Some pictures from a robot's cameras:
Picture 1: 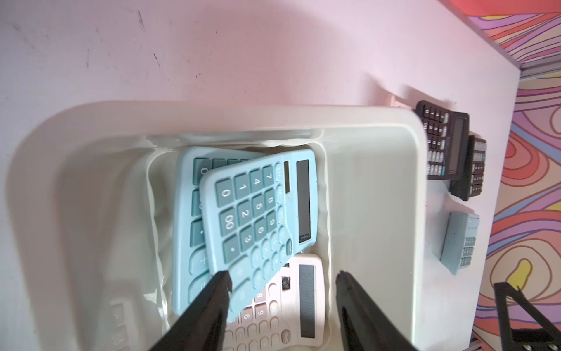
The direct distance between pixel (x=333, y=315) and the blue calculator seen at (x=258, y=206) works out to nineteen centimetres.
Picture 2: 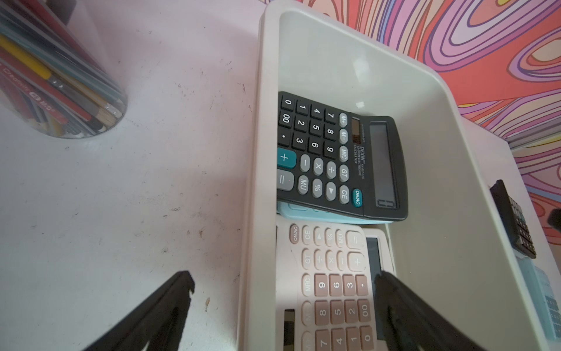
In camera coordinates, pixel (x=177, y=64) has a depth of twenty-six centimetres.
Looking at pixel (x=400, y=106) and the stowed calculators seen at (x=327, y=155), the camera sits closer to the stowed calculators seen at (x=327, y=155).
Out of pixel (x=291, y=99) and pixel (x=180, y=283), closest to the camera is pixel (x=180, y=283).
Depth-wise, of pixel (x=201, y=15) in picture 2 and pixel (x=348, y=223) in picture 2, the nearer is pixel (x=348, y=223) in picture 2.
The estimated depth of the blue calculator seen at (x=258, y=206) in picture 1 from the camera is eighteen centimetres.
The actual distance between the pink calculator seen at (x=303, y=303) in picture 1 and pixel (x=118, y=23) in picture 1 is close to thirty-four centimetres.
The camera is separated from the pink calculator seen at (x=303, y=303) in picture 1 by twenty-five centimetres.
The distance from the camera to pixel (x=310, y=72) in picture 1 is twenty-six centimetres.
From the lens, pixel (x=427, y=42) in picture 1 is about thirty-five centimetres away.
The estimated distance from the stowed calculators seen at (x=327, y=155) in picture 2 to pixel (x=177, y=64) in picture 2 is twenty-three centimetres.
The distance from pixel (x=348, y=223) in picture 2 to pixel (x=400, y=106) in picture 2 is sixteen centimetres.
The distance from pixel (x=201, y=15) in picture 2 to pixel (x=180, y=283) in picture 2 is thirty-seven centimetres.
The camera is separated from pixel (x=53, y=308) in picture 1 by eight centimetres.
